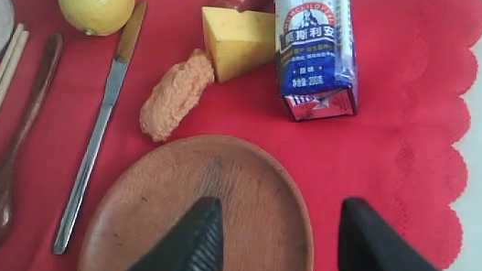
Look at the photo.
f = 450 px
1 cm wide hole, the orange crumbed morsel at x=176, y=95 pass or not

nope

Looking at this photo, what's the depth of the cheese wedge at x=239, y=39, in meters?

Looks like 0.308 m.

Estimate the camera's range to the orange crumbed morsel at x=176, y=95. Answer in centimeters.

The orange crumbed morsel at x=176, y=95 sits about 31.3 cm away.

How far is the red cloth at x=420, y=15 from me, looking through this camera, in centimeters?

Approximately 31.9 cm.

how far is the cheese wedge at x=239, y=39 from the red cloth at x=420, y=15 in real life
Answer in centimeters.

Close to 12.9 cm.

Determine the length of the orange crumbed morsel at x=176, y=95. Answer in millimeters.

Best guess, 68 mm.

